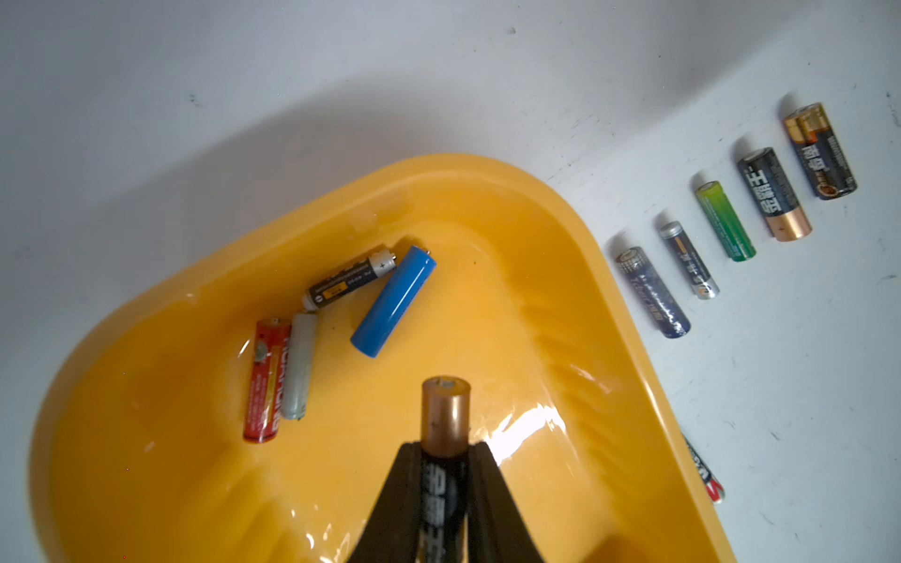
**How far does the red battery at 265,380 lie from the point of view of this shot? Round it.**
approx. 13 centimetres

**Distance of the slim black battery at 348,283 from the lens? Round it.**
approx. 14 centimetres

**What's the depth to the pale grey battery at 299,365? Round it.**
approx. 14 centimetres

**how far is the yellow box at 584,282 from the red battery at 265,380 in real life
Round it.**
approx. 13 centimetres

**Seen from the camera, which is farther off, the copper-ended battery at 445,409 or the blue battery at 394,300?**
the blue battery

